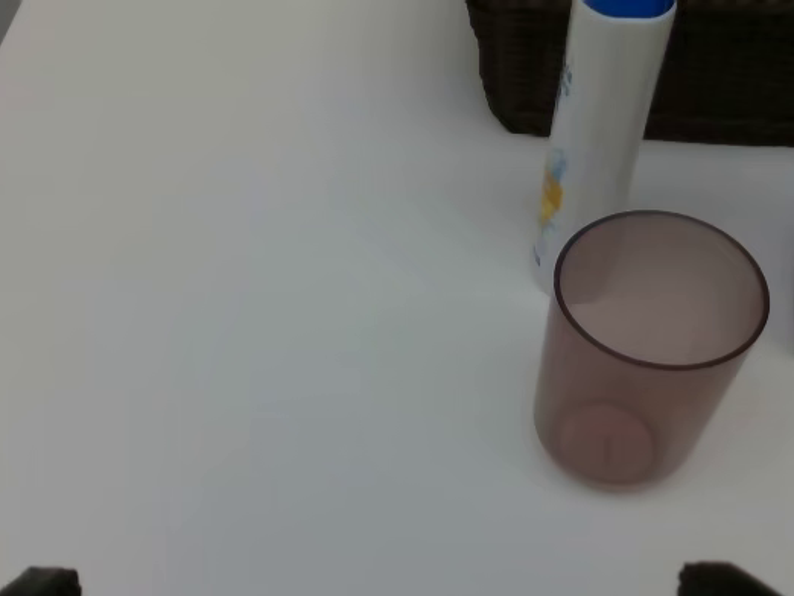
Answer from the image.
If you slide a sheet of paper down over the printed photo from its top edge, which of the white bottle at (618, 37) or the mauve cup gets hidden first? the white bottle
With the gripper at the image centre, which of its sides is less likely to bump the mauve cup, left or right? left
